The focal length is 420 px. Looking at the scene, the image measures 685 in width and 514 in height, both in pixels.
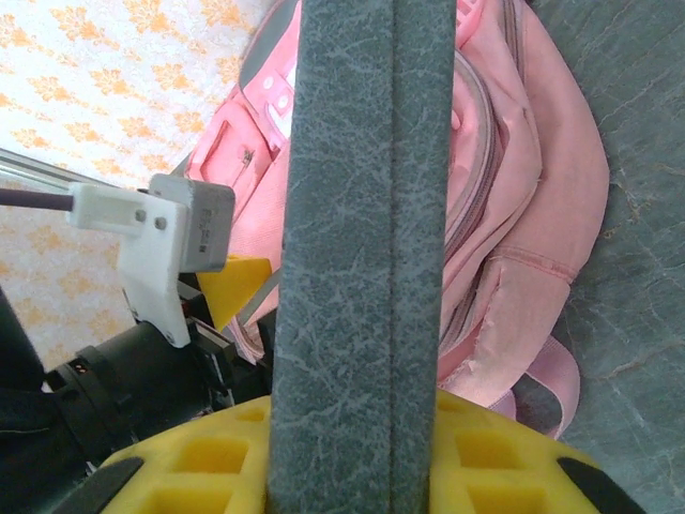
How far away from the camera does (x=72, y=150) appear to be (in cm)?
74.7

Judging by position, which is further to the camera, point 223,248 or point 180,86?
point 180,86

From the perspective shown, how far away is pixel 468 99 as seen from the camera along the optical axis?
24.4cm

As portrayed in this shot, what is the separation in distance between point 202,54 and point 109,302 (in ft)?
1.657

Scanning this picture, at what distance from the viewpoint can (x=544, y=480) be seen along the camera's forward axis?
58 mm

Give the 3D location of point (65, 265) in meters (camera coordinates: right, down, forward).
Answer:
(-0.521, 0.021, 0.769)

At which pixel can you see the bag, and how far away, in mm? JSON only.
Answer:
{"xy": [514, 194], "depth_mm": 218}

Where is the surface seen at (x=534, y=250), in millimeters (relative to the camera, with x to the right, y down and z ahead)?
(97, -2, 216)

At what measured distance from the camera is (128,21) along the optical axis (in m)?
0.530

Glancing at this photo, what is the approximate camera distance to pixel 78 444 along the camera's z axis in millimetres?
172

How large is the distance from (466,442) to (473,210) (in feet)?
0.558

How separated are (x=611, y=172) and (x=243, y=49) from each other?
0.509 meters

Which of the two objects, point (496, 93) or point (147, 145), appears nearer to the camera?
point (496, 93)

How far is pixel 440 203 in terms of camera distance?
2.55 inches

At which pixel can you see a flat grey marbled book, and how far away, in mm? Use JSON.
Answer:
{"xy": [358, 214], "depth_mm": 63}

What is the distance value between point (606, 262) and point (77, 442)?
0.267m

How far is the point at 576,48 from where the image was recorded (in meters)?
0.266

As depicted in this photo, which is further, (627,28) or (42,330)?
(42,330)

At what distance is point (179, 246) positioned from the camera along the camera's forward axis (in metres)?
0.183
